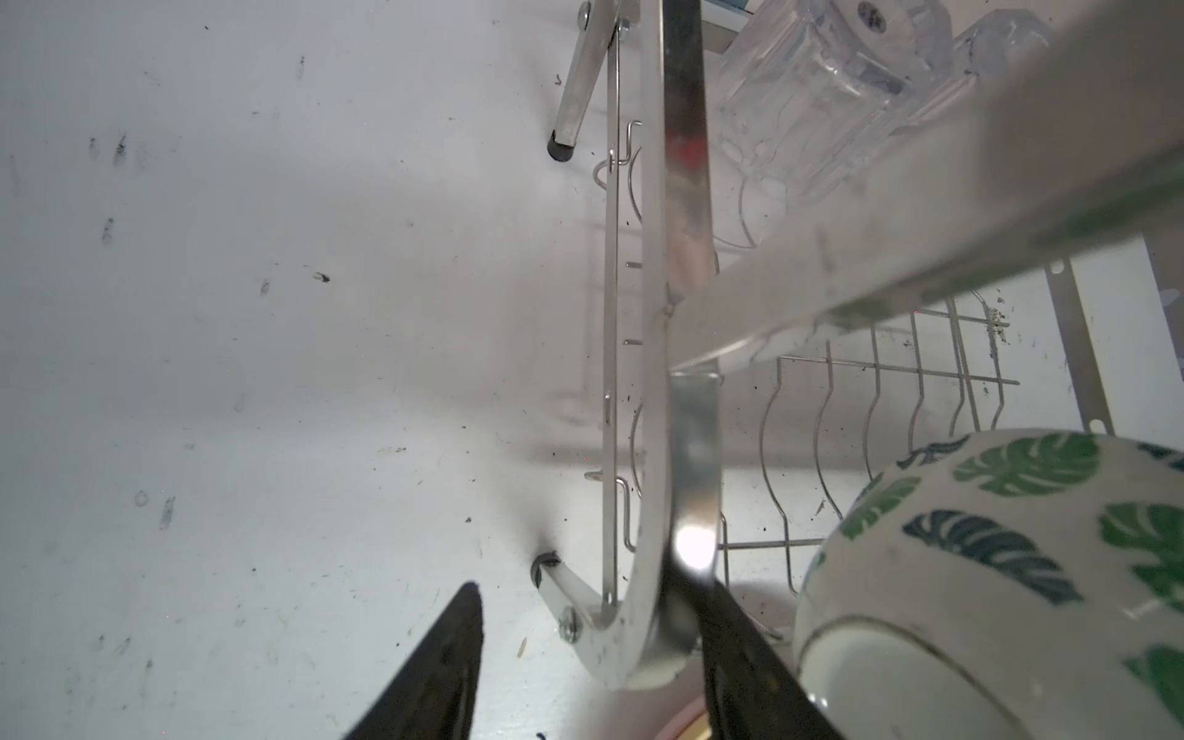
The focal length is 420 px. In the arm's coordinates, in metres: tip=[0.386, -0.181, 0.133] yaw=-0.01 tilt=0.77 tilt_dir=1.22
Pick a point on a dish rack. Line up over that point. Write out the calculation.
Dish rack: pixel (779, 312)
Spot straight below the gripper: (509, 532)
Error right in the image ≈ 0.010 m
Error up in the image ≈ 0.046 m
Image right, in the arm's axes = (cos(yaw), sin(yaw)) = (cos(-0.01), sin(-0.01)) = (1.000, -0.010)
Image up, in the arm's axes = (-sin(yaw), cos(yaw)) = (0.010, 1.000)
Move = error right * image right + error up * image up = 0.010 * (1.000, -0.010) + 0.046 * (0.010, 1.000) = (0.010, 0.046) m
Goal = tip + move = (0.386, -0.181) + (0.010, 0.046) = (0.396, -0.135) m
Distance to move = sqrt(0.010^2 + 0.046^2) = 0.047 m
Lined up before the move (within 0.02 m)? 0.047 >= 0.02, so no
